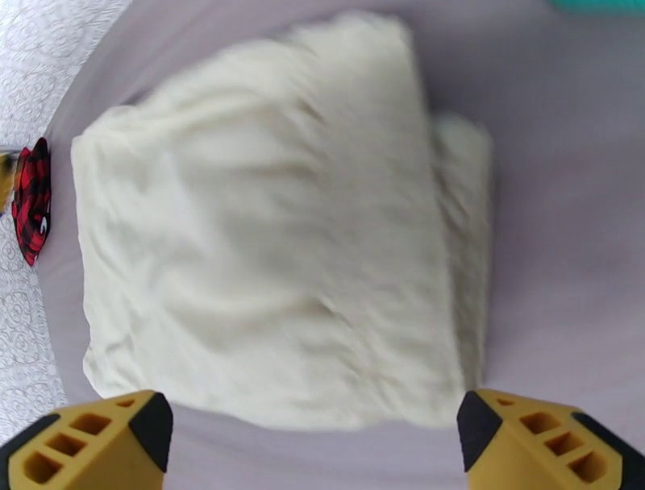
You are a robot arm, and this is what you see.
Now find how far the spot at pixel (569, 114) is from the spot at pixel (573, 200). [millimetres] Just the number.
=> 42
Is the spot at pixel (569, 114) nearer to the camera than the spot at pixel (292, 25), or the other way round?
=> spot at pixel (569, 114)
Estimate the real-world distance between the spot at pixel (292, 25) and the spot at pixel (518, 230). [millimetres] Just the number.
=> 186
